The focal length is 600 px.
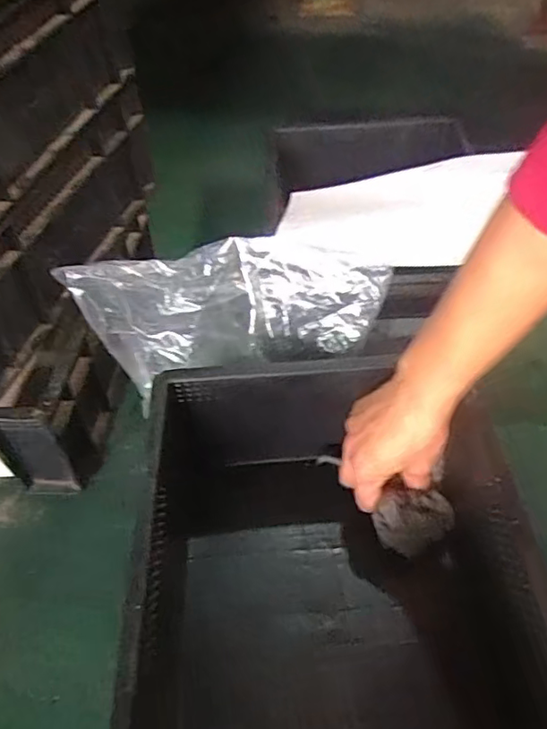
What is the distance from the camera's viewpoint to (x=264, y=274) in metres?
0.52

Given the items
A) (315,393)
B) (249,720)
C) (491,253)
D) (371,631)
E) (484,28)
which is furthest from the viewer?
(484,28)

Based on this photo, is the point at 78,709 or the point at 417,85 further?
the point at 417,85

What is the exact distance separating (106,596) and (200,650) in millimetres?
90

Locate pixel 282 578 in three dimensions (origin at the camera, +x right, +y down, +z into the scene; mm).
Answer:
(7, 164, 460)

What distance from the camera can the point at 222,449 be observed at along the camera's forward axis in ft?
1.76

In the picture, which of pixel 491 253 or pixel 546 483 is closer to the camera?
pixel 491 253

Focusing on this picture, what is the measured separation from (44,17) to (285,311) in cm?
28.9

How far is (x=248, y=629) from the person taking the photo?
1.421 ft

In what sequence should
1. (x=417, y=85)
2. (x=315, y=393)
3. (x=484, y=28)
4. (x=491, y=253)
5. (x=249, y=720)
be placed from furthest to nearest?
1. (x=417, y=85)
2. (x=484, y=28)
3. (x=315, y=393)
4. (x=249, y=720)
5. (x=491, y=253)

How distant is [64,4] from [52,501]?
402mm

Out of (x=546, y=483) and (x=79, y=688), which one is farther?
(x=546, y=483)

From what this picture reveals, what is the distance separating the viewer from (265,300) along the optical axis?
526 millimetres

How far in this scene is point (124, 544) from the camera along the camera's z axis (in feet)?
1.61

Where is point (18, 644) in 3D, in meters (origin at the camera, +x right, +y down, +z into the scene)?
(-0.189, 0.208, 0.442)

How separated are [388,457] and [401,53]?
3.658 ft

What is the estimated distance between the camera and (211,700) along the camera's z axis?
0.40 m

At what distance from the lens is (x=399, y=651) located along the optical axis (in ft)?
1.39

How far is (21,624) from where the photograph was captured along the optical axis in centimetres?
45.2

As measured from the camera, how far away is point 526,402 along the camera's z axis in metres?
0.68

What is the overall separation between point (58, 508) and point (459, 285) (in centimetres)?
37.8

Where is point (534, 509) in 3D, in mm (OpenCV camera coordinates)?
(216, 120, 498)

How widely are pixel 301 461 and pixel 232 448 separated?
6.3cm
